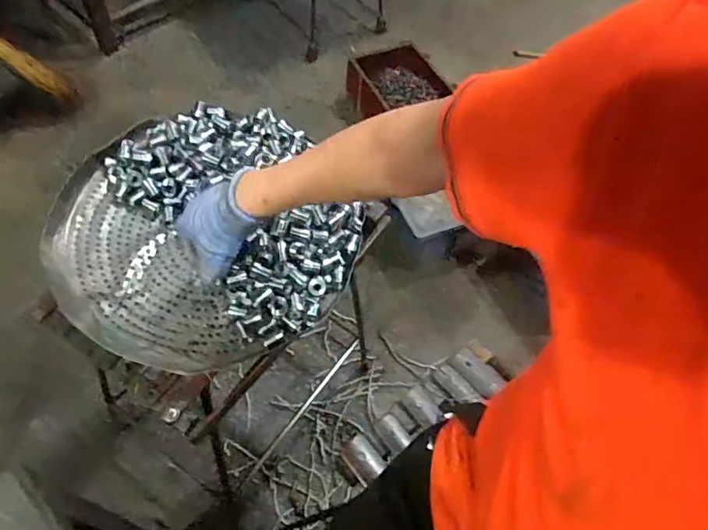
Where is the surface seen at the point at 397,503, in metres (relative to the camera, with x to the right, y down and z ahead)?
(0.046, 0.254, 0.568)

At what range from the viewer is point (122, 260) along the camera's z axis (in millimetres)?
680

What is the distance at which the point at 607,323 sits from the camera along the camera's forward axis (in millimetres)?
224

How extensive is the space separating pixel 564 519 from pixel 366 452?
0.39m

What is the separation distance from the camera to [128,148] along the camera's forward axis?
0.71m

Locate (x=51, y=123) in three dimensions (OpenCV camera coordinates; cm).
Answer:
(-92.3, -43.1, 163.0)

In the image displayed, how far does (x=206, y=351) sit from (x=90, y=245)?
21.8 centimetres

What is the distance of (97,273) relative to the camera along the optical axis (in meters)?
0.67

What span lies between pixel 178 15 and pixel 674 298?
209.7cm

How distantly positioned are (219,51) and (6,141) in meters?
0.76

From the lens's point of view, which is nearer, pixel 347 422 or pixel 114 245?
pixel 114 245

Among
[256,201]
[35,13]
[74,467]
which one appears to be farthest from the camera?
[35,13]

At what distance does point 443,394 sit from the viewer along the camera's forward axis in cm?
68.8

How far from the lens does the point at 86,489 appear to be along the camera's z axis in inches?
42.77

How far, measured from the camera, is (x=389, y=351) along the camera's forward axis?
1.36 metres

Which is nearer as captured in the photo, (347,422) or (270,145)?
(270,145)

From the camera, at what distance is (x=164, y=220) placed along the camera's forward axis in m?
0.71

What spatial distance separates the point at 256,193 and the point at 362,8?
1.83 metres

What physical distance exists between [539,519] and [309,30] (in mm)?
2020

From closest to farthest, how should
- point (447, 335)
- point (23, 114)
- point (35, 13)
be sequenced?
point (447, 335)
point (23, 114)
point (35, 13)

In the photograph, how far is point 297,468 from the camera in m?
1.19

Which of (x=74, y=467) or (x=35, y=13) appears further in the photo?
(x=35, y=13)

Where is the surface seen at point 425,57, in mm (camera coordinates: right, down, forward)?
(247, -719, 1853)
